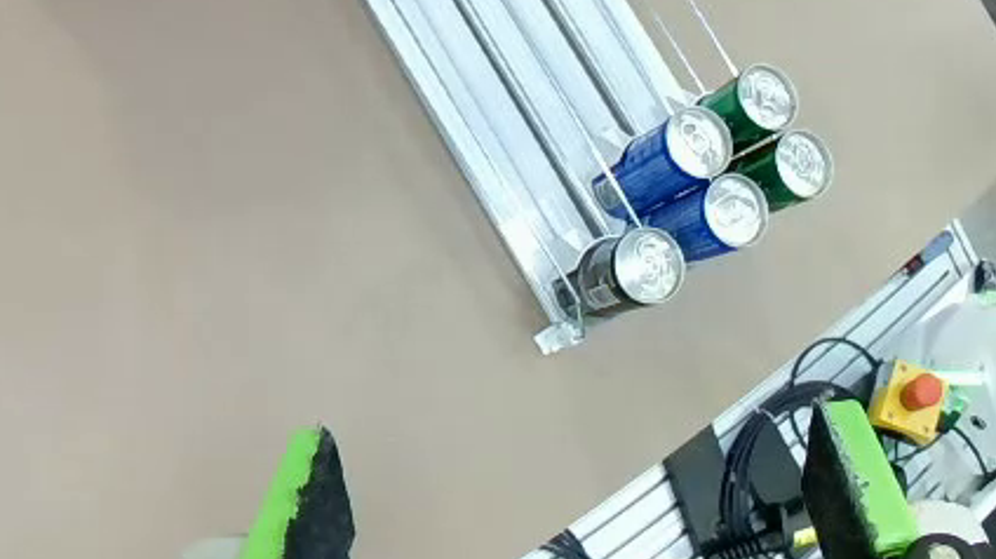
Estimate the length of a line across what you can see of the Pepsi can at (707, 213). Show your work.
Physical size ~ 4.6 cm
Edges: (696, 191), (727, 252)
Size in pixels = sqrt((727 - 696)**2 + (252 - 191)**2) = 68 px
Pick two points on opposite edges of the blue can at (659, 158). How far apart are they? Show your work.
Physical size ~ 4.8 cm
Edges: (644, 135), (681, 193)
Size in pixels = sqrt((681 - 644)**2 + (193 - 135)**2) = 69 px
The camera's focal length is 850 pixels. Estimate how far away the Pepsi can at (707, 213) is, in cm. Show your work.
Depth = focal length * physical size / size in pixels = 850 * 4.6 / 68 = 57.5 cm
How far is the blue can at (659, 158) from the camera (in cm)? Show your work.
Depth = focal length * physical size / size in pixels = 850 * 4.8 / 69 = 59.1 cm
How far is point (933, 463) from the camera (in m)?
0.908
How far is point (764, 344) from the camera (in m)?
0.718
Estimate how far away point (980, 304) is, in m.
0.936
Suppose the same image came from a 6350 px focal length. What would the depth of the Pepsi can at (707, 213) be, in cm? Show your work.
Depth = focal length * physical size / size in pixels = 6350 * 4.6 / 68 = 429.6 cm
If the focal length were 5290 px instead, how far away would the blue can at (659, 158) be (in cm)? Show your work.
Depth = focal length * physical size / size in pixels = 5290 * 4.8 / 69 = 368.0 cm
